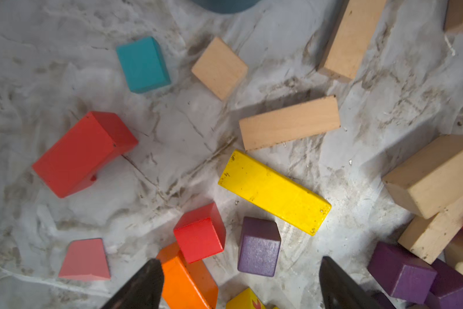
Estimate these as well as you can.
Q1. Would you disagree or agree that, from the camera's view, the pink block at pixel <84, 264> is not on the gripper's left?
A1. disagree

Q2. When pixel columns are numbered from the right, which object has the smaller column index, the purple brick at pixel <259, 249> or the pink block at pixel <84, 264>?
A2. the purple brick

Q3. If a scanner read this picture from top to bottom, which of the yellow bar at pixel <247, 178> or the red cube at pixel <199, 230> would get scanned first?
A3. the yellow bar

